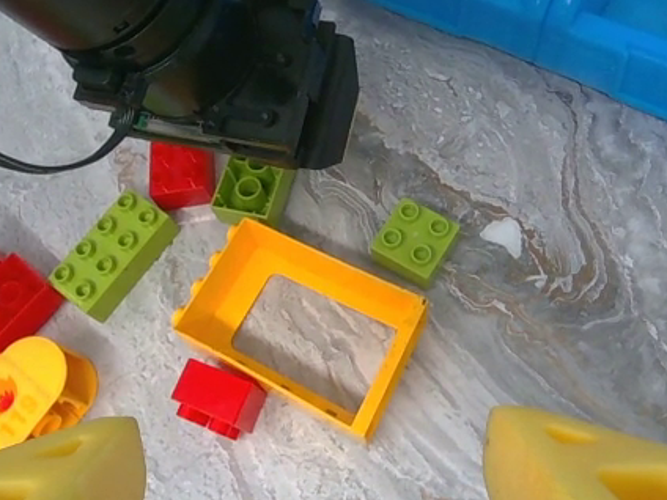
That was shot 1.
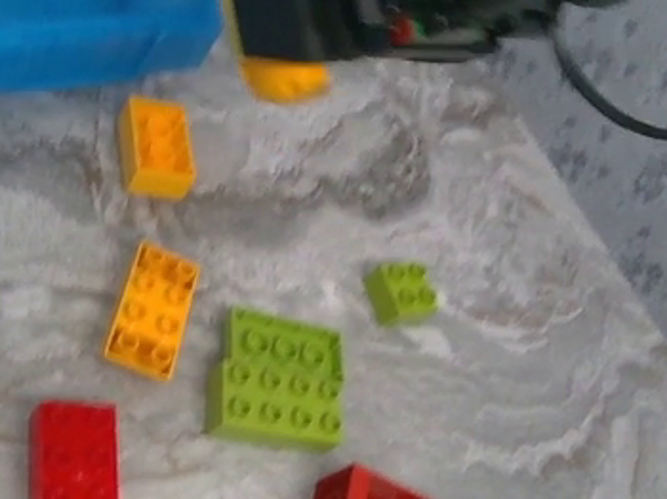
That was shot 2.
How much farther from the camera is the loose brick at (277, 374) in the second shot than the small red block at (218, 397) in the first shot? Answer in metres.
0.090
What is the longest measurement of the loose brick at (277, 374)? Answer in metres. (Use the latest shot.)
0.064
